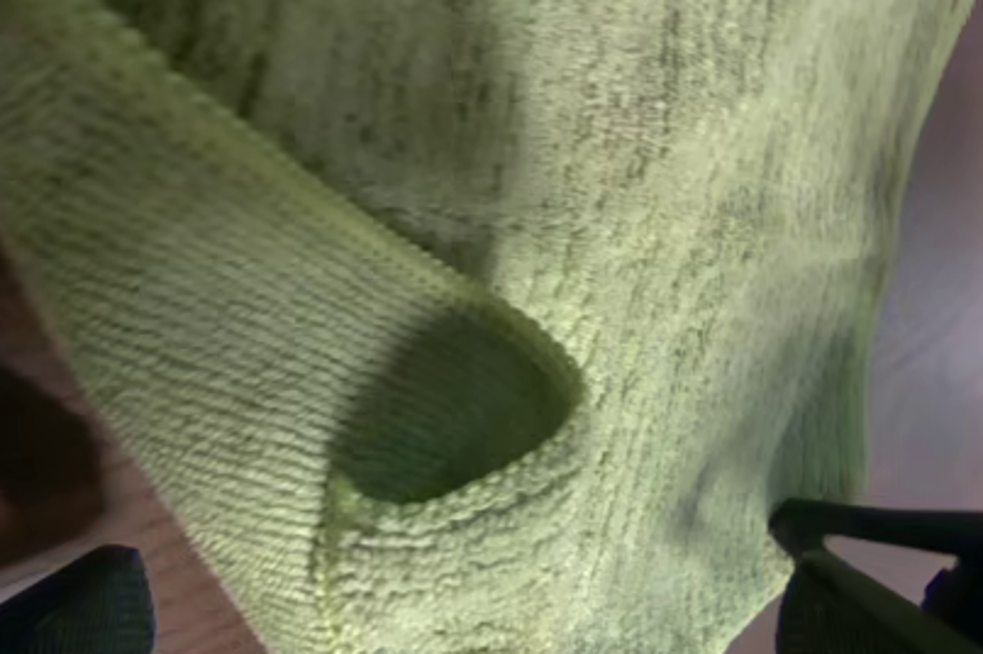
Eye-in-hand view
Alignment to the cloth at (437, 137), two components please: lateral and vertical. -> left: 0.2 cm / up: 4.1 cm
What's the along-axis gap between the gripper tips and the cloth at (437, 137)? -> 5.5 cm
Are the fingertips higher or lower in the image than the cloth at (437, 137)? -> lower
